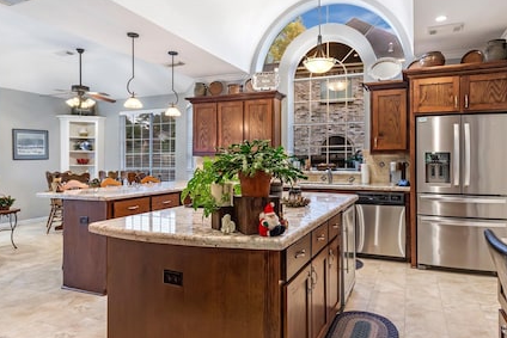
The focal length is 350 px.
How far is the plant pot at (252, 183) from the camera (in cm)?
180.4
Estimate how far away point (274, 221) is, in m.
1.728
